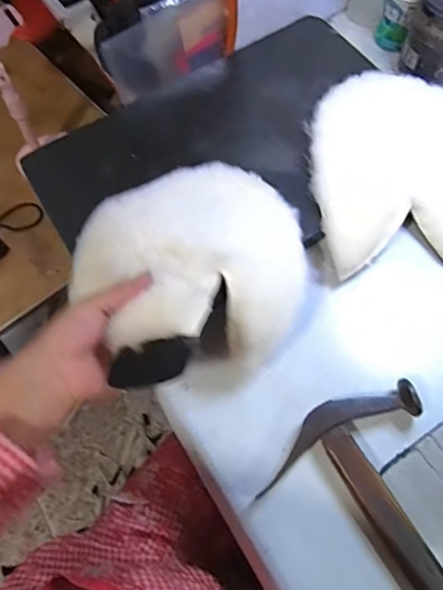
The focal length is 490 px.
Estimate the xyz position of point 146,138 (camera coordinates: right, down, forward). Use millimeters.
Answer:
(-81, -170, 526)

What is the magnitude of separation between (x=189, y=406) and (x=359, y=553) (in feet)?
0.59

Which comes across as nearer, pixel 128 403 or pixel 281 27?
pixel 281 27

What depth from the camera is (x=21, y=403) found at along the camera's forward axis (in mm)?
332

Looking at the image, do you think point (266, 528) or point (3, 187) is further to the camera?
point (3, 187)

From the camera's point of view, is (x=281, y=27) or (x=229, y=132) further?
(x=281, y=27)

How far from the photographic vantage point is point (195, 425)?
0.44m

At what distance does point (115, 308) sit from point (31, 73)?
0.78 meters

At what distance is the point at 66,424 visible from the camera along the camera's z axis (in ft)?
3.92

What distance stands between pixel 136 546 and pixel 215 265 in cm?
29.0

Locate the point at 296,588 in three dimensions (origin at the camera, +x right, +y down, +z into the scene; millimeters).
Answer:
(58, 227, 386)

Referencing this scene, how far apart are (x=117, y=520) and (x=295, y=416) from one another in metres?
0.21

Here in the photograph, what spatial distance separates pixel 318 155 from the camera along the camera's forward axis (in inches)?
19.08

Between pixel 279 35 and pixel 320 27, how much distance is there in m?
0.05

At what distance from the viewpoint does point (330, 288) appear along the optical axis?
0.47 metres

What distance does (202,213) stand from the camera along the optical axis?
1.424 ft

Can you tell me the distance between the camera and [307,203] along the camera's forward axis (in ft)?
1.55

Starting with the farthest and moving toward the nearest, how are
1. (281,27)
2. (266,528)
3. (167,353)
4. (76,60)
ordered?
(76,60) > (281,27) > (266,528) > (167,353)

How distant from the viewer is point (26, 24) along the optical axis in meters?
0.91

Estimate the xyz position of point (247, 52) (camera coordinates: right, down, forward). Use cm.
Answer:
(3.2, -29.2, 58.2)

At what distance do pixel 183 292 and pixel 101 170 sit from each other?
0.23 metres

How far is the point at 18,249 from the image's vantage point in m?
0.77

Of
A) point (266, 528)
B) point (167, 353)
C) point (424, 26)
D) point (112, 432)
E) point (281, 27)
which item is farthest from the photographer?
point (112, 432)
